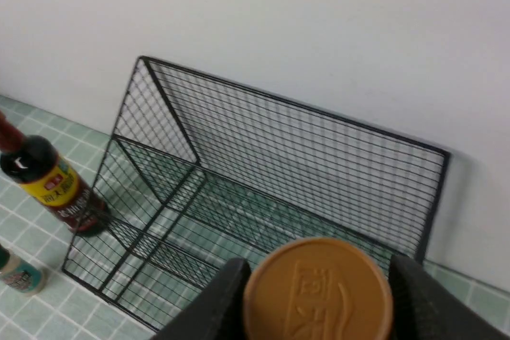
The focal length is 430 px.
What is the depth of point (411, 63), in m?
0.335
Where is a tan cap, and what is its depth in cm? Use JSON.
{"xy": [318, 292], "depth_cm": 8.9}
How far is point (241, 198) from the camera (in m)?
0.700
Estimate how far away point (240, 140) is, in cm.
57.4
